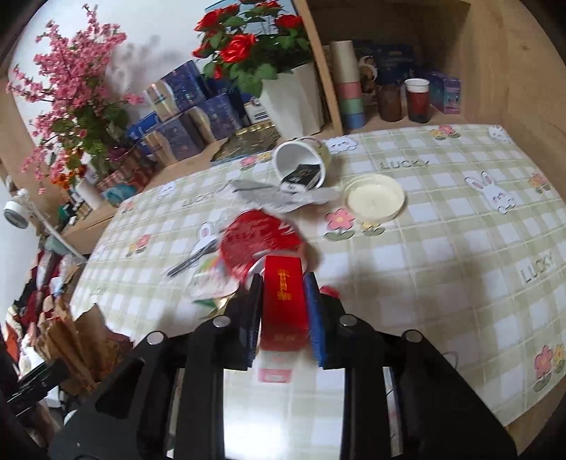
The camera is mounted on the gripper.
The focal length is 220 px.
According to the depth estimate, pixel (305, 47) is 35.4 cm from the camera.
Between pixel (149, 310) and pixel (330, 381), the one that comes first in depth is pixel (330, 381).
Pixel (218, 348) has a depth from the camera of 6.6 cm.
